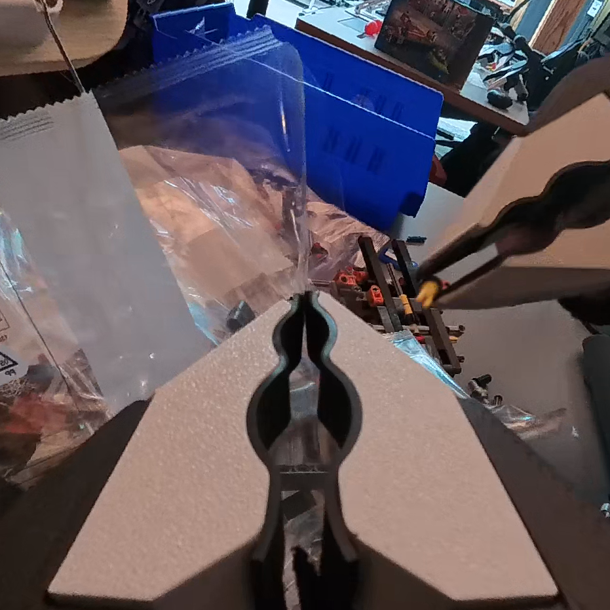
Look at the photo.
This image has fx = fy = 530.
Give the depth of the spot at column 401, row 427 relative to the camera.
approximately 87 mm
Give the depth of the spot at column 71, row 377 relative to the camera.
approximately 241 mm
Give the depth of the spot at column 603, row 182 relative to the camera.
approximately 209 mm
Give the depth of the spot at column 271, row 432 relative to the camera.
approximately 104 mm
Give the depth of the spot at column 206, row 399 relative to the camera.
approximately 94 mm
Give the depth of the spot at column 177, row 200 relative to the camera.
approximately 227 mm
